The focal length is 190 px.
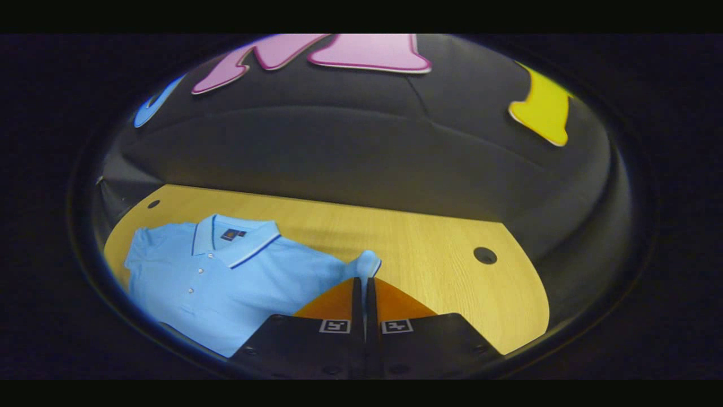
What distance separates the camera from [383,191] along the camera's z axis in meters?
0.385

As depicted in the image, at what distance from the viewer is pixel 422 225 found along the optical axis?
398 millimetres

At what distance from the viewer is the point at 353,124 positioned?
0.264 meters

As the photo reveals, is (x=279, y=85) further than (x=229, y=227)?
No

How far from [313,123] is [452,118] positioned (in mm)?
235

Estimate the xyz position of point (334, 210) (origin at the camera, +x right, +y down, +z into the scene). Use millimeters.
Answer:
(-64, 7, 410)

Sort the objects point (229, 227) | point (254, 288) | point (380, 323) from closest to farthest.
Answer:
point (380, 323), point (254, 288), point (229, 227)

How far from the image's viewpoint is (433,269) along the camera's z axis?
29.0 cm

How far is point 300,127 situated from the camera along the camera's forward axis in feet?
0.885

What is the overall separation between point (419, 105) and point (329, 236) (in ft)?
1.020

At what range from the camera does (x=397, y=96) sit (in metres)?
0.221

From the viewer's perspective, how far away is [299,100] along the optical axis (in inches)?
8.98

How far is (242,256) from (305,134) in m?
0.255

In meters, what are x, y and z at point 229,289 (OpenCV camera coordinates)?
(-0.189, 0.130, 0.177)

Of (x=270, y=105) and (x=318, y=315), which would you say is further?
(x=270, y=105)

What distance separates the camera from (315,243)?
31.7cm

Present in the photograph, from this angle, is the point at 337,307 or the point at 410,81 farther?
the point at 410,81

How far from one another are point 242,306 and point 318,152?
31.5cm

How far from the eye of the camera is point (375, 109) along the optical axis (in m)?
0.242

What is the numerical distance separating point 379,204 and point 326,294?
0.325 m

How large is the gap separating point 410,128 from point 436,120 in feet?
0.157

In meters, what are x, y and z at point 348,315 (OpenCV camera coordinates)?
(-0.007, 0.063, 0.077)

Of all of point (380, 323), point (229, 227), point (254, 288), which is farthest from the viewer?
point (229, 227)
